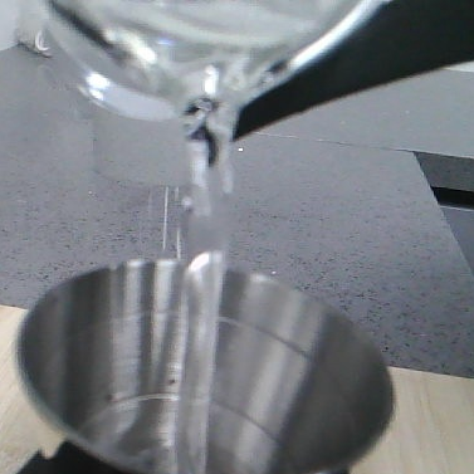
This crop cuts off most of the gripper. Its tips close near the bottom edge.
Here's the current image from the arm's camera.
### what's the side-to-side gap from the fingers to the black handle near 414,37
Right: 3.1 centimeters.

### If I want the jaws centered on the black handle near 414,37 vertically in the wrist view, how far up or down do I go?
Up: 7.2 centimeters.

